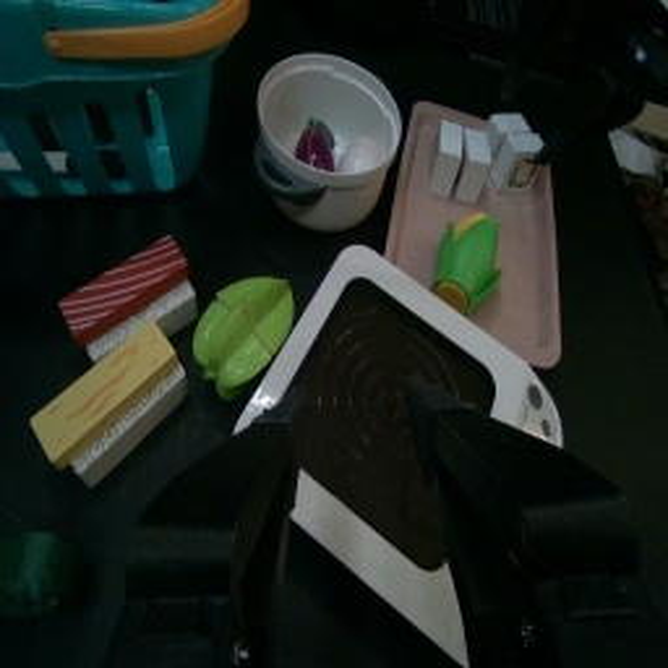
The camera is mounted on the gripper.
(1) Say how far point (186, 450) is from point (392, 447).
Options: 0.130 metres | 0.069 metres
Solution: 0.130 metres
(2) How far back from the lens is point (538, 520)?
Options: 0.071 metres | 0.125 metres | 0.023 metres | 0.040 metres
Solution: 0.071 metres
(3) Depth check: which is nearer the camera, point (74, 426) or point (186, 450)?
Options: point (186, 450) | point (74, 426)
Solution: point (74, 426)
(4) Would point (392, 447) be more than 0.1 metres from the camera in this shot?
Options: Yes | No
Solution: Yes
